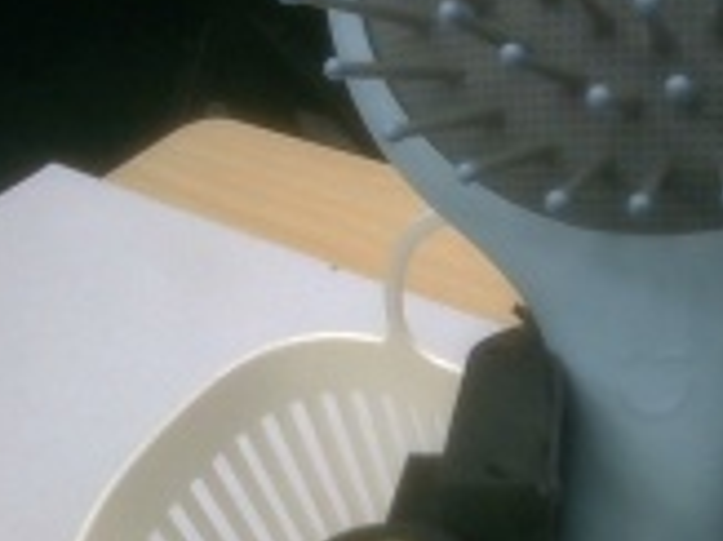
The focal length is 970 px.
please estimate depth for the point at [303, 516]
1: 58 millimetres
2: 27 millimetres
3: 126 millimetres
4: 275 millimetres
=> 4: 275 millimetres
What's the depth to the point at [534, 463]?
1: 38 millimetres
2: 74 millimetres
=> 2: 74 millimetres
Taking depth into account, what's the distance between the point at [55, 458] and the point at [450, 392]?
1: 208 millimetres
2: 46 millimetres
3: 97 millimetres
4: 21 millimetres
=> 1: 208 millimetres
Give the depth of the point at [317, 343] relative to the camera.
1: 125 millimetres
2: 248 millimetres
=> 2: 248 millimetres
